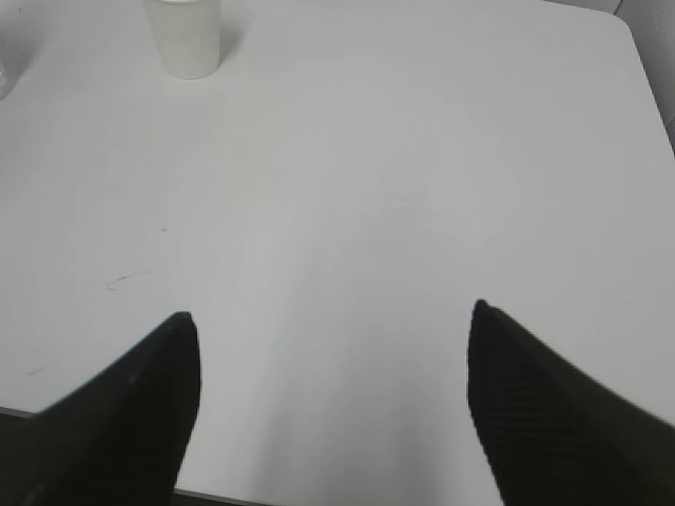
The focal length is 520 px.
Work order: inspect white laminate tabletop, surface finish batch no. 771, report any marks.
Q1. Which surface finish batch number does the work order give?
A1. The work order gives batch number 771.

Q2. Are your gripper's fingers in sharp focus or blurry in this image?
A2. Blurry

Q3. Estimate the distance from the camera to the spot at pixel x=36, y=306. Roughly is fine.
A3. 13 inches

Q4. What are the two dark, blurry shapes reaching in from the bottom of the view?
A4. They are the fingers of my gripper.

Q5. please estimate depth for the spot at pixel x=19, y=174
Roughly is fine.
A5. 16 inches

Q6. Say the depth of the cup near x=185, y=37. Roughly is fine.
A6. 18 inches

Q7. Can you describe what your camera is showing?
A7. I see a mostly empty white tabletop with a few small dark marks, a white cup-like object at the top edge, and two dark, blurry gripper fingers at the bottom.

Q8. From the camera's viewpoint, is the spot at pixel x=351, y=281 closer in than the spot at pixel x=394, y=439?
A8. No

